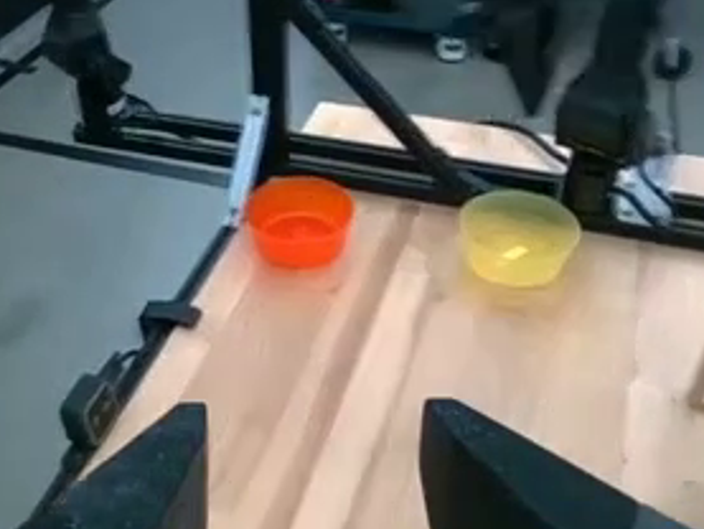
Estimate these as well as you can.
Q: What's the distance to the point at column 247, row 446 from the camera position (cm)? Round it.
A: 68 centimeters
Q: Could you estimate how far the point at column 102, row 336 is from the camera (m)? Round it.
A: 1.88 meters
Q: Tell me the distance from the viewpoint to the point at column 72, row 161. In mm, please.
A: 2433 millimeters
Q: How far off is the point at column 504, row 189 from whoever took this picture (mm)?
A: 945 millimeters
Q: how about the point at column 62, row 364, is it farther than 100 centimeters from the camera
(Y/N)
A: Y
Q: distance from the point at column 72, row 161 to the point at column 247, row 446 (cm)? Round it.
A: 197 centimeters
